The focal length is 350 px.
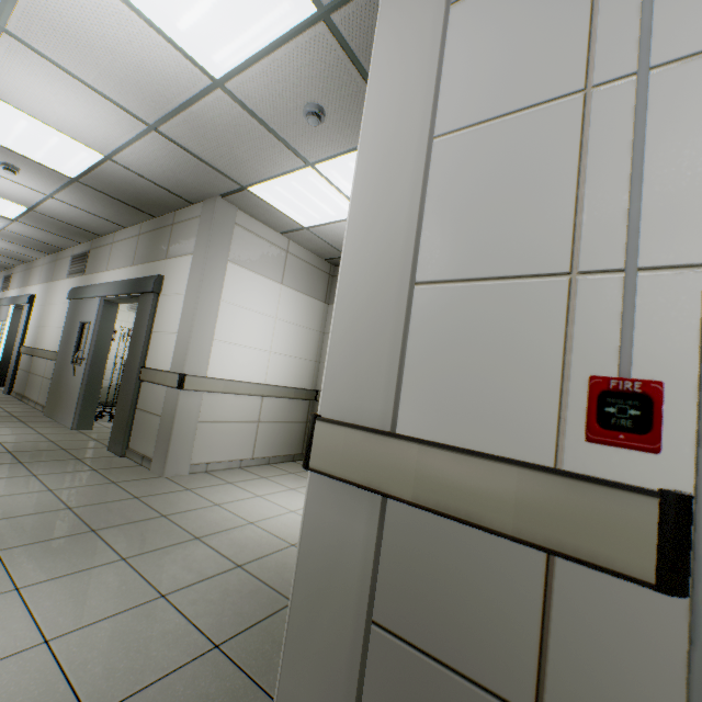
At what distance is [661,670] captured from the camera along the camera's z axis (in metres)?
0.67

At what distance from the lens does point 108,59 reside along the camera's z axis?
2.47 m

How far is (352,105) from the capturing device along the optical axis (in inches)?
101

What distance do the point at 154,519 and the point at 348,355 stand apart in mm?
2623

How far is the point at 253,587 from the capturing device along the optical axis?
210cm

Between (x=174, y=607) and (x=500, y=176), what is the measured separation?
243 centimetres

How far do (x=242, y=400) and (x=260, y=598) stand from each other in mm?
2924

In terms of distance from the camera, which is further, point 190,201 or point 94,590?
point 190,201

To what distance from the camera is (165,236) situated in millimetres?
4867

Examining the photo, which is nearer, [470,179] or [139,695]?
[470,179]

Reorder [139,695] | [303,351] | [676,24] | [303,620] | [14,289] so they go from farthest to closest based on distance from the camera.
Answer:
1. [14,289]
2. [303,351]
3. [139,695]
4. [303,620]
5. [676,24]

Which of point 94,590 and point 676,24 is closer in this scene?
point 676,24

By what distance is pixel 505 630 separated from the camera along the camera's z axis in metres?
0.82

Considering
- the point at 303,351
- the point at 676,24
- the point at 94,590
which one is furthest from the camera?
the point at 303,351

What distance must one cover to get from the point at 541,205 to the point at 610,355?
43cm

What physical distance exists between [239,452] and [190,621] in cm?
301

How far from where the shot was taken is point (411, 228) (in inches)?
44.0

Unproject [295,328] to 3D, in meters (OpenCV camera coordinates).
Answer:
(-0.85, -0.35, 5.39)

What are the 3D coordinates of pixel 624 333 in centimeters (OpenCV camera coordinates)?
(60, -4, 77)

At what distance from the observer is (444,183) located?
3.64 feet

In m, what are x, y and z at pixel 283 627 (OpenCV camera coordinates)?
(-0.35, 1.42, 1.80)

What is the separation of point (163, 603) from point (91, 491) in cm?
190

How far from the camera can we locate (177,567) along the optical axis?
219 cm
